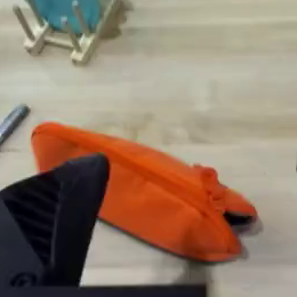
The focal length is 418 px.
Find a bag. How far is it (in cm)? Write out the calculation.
Location: (144, 198)
Opposite edges: (125, 232), (153, 148)
Size in pixels = sqrt((153 - 125)**2 + (232 - 148)**2) = 89 px
Physical size ~ 8.6 cm
Distance = focal length * physical size / size in pixels = 418 * 8.6 / 89 = 40.4 cm
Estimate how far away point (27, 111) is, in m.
0.501
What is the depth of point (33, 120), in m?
0.498
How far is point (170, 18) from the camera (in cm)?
56.8
